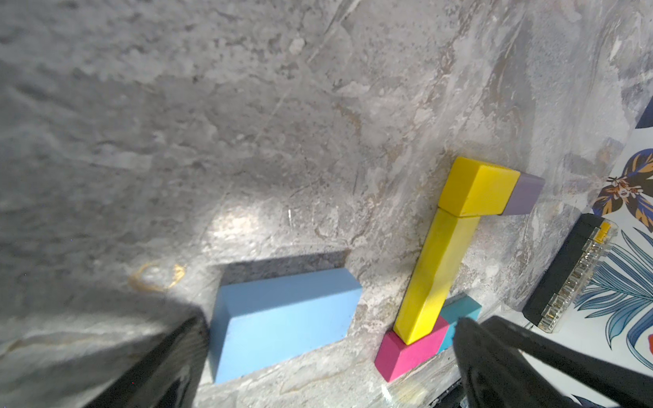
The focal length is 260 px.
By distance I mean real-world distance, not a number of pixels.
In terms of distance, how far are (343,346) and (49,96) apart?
6.45 inches

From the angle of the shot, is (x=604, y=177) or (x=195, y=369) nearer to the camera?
(x=195, y=369)

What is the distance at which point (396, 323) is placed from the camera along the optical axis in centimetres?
18.8

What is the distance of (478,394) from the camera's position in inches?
3.41

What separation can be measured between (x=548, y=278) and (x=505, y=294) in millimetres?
155

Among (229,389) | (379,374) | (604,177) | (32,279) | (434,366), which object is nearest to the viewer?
(32,279)

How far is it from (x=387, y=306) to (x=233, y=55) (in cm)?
15.9

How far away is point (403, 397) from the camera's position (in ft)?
0.879

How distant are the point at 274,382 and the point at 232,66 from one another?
0.138 meters

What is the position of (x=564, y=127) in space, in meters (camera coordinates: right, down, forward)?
(0.212, -0.065, 0.229)

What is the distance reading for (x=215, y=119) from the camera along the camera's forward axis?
0.238ft

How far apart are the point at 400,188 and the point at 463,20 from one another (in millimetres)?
74

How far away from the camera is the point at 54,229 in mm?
64

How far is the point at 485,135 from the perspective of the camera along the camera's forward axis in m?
0.157

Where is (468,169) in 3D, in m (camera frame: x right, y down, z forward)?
(0.078, -0.018, 0.142)

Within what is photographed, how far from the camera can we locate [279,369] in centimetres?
13.7

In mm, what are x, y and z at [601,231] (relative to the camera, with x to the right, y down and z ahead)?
(418, 38, 398)

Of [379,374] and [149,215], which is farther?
[379,374]

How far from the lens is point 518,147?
19.1 centimetres

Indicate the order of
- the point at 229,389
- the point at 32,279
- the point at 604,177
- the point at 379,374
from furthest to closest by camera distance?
the point at 604,177
the point at 379,374
the point at 229,389
the point at 32,279

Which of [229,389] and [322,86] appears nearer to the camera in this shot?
[322,86]

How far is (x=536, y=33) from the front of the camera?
5.68 inches

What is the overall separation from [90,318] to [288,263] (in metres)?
0.061
